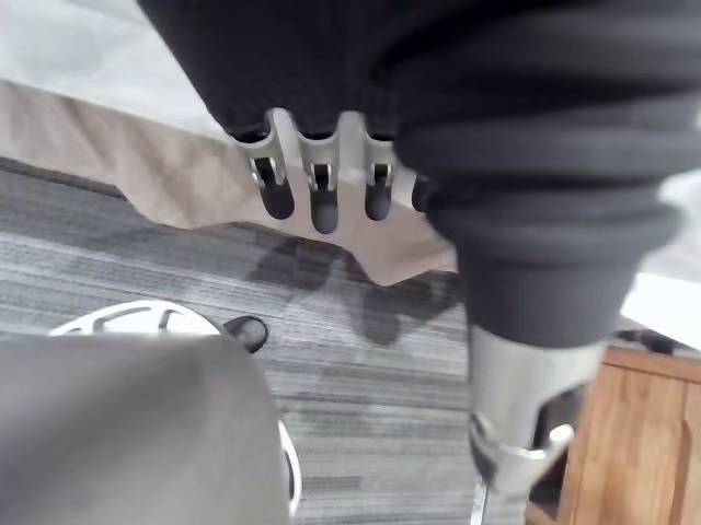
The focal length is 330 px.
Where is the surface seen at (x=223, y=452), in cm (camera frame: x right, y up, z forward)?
(-5.8, -7.6, 14.0)

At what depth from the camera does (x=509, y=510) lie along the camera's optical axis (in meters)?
0.765

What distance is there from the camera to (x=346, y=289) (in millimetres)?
636

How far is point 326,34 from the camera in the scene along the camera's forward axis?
54 millimetres

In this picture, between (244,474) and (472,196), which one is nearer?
(472,196)

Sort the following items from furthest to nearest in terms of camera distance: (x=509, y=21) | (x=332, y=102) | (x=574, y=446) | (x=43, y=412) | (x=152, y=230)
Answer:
(x=574, y=446), (x=152, y=230), (x=43, y=412), (x=332, y=102), (x=509, y=21)

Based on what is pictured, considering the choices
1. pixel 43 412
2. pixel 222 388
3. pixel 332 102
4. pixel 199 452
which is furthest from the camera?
pixel 222 388

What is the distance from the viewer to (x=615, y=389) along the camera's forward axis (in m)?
0.638

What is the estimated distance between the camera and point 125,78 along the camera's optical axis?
0.154m

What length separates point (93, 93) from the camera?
6.18 inches

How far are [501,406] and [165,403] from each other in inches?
5.27

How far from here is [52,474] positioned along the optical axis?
9.3 centimetres

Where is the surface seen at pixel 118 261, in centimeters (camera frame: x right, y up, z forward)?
(-37.4, 1.5, 51.3)

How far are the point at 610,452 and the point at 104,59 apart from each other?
2.800 ft

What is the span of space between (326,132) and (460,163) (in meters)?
0.080

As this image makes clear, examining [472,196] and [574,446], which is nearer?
[472,196]

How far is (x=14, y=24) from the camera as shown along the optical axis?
13.8cm

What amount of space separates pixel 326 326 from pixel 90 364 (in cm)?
49.4

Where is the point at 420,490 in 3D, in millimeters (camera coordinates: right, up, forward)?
(121, -456, 695)

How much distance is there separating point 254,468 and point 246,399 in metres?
0.036

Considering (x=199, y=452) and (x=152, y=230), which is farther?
(x=152, y=230)

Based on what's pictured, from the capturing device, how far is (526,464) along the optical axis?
2.74 inches

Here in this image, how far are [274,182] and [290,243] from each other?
466 millimetres
